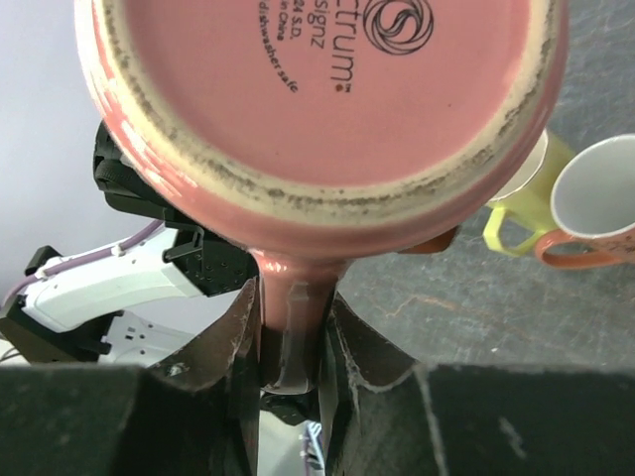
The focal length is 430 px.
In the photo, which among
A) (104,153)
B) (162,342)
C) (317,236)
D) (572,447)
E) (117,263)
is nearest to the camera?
(572,447)

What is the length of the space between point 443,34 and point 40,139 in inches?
29.37

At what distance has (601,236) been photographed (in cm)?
30.3

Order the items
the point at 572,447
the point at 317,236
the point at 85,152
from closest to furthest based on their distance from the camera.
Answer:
the point at 572,447, the point at 317,236, the point at 85,152

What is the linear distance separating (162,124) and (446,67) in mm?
46

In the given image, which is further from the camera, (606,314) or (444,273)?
(444,273)

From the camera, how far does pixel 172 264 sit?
33.8 cm

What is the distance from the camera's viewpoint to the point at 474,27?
0.071 meters

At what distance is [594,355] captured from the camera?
1.227ft

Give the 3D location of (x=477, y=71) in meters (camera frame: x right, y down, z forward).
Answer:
(0.026, -0.027, 0.070)

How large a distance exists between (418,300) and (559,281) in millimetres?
190

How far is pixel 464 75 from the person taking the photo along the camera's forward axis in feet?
0.229

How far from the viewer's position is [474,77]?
70 millimetres

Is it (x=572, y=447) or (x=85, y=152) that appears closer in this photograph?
(x=572, y=447)

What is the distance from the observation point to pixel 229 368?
0.073 metres

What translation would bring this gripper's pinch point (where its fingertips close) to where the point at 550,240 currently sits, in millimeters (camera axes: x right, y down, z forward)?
(198, -15, 208)

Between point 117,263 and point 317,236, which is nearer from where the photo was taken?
point 317,236

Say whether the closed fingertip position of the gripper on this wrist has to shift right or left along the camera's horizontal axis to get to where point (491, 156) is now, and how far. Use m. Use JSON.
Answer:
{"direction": "right", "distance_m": 0.037}

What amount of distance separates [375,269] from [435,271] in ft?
0.443

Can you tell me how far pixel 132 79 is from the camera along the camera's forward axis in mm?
62

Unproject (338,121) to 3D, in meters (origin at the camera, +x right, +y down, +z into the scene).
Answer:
(0.003, -0.018, 0.067)

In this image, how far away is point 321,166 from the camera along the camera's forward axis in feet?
0.214

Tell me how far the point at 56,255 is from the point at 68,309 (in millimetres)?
75

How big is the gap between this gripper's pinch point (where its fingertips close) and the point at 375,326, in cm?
50.9

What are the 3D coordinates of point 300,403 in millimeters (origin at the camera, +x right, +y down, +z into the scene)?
(-21, 199, 516)

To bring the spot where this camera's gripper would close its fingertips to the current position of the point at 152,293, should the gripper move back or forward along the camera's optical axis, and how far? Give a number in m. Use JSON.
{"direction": "forward", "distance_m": 0.225}

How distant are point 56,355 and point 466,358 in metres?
0.440
